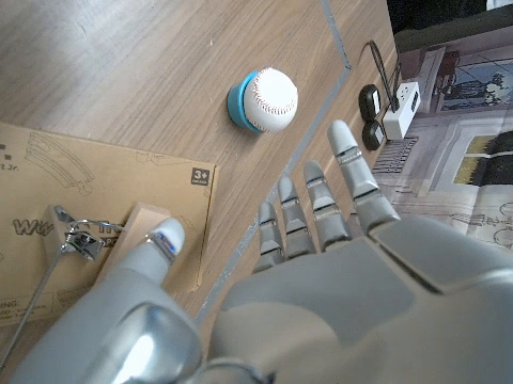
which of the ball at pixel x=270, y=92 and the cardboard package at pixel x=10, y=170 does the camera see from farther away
the ball
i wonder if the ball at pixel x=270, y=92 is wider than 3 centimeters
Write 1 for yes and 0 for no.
1
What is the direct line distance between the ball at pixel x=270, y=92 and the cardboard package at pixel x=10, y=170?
~24 centimeters
